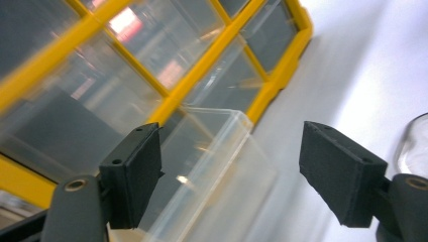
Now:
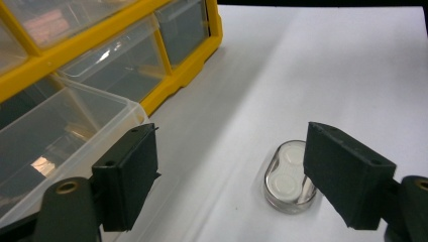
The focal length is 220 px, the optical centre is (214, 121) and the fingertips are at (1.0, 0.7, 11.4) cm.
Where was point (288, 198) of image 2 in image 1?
out of view
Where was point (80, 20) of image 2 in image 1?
[188, 61]
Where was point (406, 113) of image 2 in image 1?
out of view
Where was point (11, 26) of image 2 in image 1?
[151, 81]
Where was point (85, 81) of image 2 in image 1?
[200, 105]
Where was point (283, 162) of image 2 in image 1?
[420, 141]
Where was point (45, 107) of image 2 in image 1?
[179, 133]
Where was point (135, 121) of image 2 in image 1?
[242, 127]
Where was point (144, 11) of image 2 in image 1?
[231, 35]
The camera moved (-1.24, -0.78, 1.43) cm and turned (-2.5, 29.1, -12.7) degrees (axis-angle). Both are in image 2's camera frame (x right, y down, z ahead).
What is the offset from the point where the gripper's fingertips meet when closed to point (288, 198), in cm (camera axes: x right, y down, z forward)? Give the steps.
Match in image 1: out of view, so can't triangulate
Depth by eye: about 16.6 cm
Right of the camera = (x - centre x) * depth / focal length = (288 - 214) * 16.6 / 220 = 5.6 cm
Down from the camera = (y - centre y) * depth / focal length = (198 - 121) * 16.6 / 220 = 5.8 cm
Offset = (right, down, depth) - fingertips = (5.6, 5.8, 16.6) - (1.0, 0.7, 11.4) = (4.6, 5.1, 5.2) cm
Would closing now pinch that exact spot? no
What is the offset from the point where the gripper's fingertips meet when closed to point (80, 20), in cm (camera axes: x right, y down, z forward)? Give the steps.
Match in image 1: (188, 61)
Lens distortion: small
Without the rotation = (188, 61) rotated by (2.5, -29.1, 12.7) degrees = (75, 17)
Disparity in x = 75 - 80 = -5 px, too small to triangulate
Depth by eye: about 18.1 cm
Right of the camera: about -11.2 cm
Down from the camera: about -8.4 cm
Offset = (right, down, depth) - fingertips = (-11.2, -8.4, 18.1) - (1.0, 0.7, 11.4) = (-12.2, -9.1, 6.7) cm
Would closing now pinch that exact spot? no
